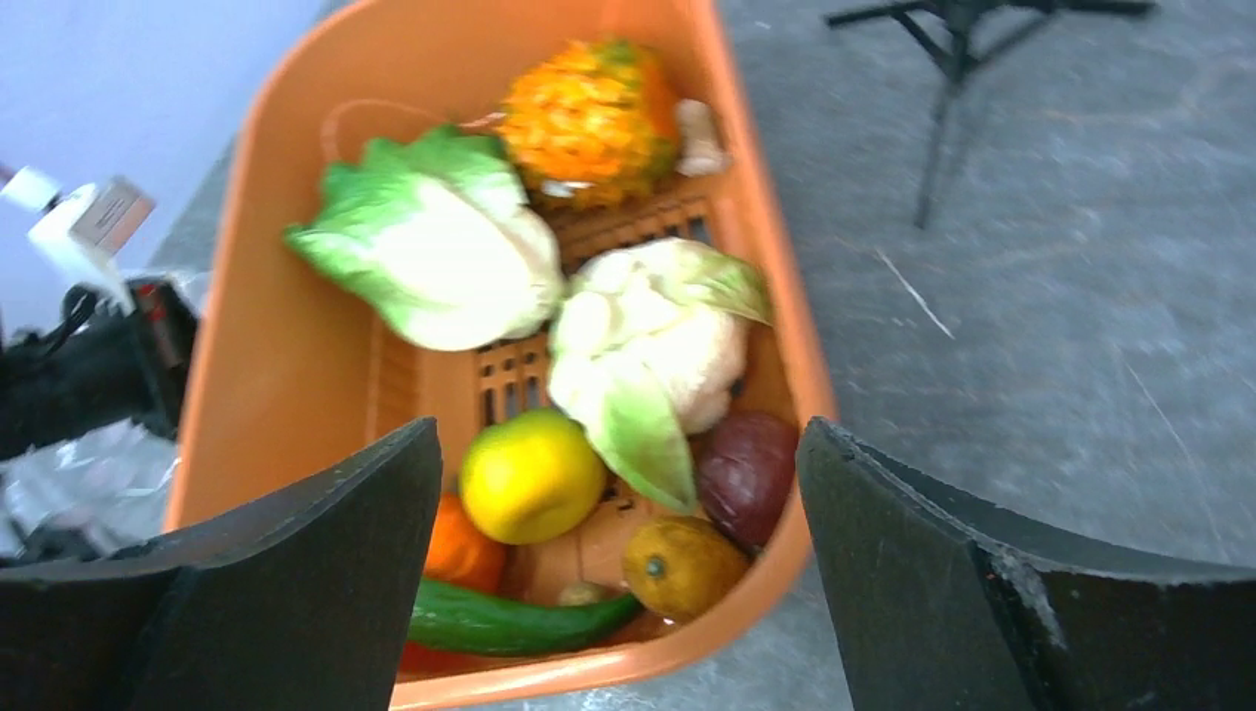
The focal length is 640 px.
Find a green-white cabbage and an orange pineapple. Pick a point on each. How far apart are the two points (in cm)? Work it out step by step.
Green-white cabbage: at (425, 236), depth: about 32.5 cm
Orange pineapple: at (590, 134), depth: about 35.4 cm
Gap in the image plane: about 10.3 cm
Depth gap = 35.4 - 32.5 = 2.9 cm
Distance = sqrt(gap in the image plane^2 + depth gap^2) = sqrt(10.3^2 + 2.9^2) = 10.7 cm
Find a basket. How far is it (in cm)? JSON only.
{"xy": [311, 381], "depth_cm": 35.8}
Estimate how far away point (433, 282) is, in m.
0.321
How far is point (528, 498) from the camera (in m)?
0.313
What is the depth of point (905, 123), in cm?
40.7
